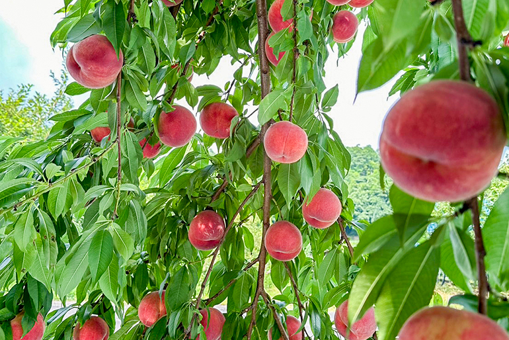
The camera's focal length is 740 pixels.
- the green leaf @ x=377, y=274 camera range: 570 mm
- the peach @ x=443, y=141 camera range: 458 mm
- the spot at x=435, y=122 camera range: 460 mm
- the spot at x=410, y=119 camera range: 466 mm
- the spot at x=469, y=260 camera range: 526 mm
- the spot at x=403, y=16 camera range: 472 mm
